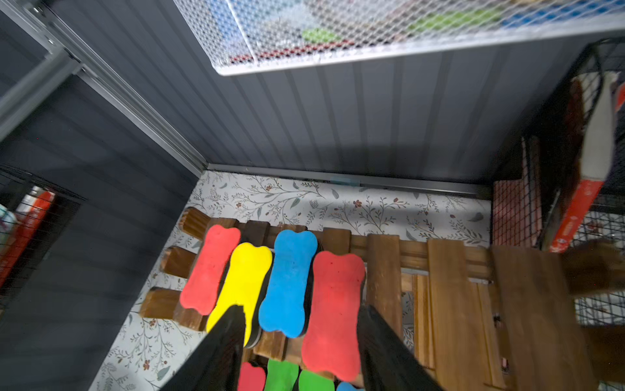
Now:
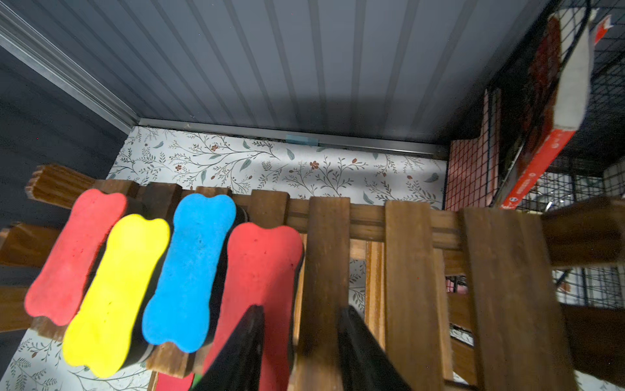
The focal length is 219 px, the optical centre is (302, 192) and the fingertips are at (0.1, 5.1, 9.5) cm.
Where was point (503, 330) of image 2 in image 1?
[531, 342]
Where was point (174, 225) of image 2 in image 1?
[275, 251]
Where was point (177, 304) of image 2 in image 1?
[282, 304]
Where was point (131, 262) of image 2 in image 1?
[247, 275]
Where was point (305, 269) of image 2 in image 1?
[367, 286]
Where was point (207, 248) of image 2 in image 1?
[299, 268]
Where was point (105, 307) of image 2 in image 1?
[232, 304]
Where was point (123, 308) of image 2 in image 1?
[244, 305]
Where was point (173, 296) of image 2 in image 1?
[278, 299]
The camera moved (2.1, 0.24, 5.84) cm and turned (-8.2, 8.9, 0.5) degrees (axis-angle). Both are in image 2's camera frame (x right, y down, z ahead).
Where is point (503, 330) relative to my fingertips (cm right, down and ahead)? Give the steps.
Match in image 1: (531, 342)
Lens distortion: small
With the camera's turn undone = (531, 342) rotated by (8.2, -8.9, -0.5) degrees = (457, 283)
Disparity in y = 283 - 330 = -47 px
Pixels from centre = 283 - 192 = 91 px
Depth = (focal length * move down - pixels from centre * move ahead) / disparity = (219 * 0.24 - 91 * 5.84) / (-47) = (52.56 - 531.44) / (-47) = -478.88 / (-47) = 10.2 cm
Right of the camera ~ 9.4 cm
Down from the camera ~ 6.0 cm
From the fingertips = (right, down, depth) - fingertips = (9.4, 6.0, 10.2) - (0.1, 5.1, 9.5) = (9.3, 0.9, 0.7) cm
Between the fingers? no
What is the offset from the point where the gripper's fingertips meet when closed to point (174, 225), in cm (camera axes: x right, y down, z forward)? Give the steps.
Match in image 1: (275, 251)
Lens distortion: small
With the camera's turn undone = (275, 251) rotated by (8.2, -8.9, -0.5) degrees = (241, 220)
Disparity in x = 241 - 174 = 67 px
Pixels from centre = 241 - 302 = -61 px
Depth = (focal length * move right - pixels from centre * move ahead) / disparity = (219 * 2.1 - (-61) * 5.84) / 67 = (459.9 - (-356.24)) / 67 = 816.14 / 67 = 12.2 cm
Right of the camera = (x - centre x) * depth / focal length = (174 - 302) * 12.2 / 219 = -7.1 cm
Down from the camera = (y - centre y) * depth / focal length = (225 - 192) * 12.2 / 219 = 1.8 cm
From the fingertips = (right, down, depth) - fingertips = (-7.1, 1.8, 12.2) - (0.1, 5.1, 9.5) = (-7.2, -3.3, 2.7) cm
Between the fingers? no
